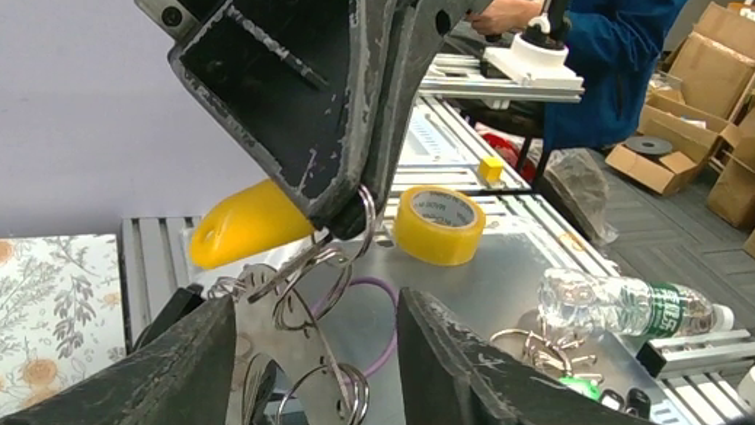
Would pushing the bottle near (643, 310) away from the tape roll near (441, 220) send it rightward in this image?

Yes

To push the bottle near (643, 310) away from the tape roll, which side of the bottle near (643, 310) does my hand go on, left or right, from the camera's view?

Left

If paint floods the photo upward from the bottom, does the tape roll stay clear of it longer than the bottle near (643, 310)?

Yes

